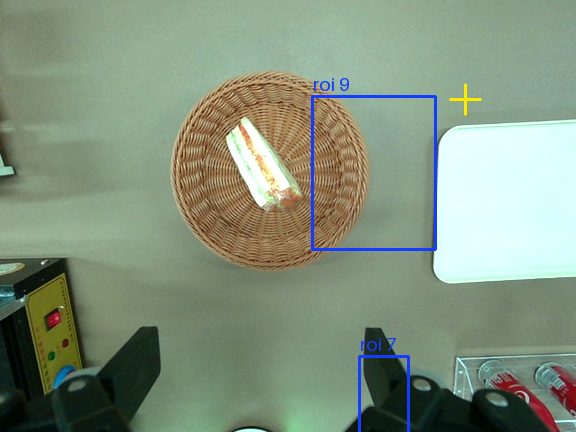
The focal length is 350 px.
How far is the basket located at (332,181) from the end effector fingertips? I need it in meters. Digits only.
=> 0.424
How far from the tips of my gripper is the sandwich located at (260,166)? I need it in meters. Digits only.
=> 0.332
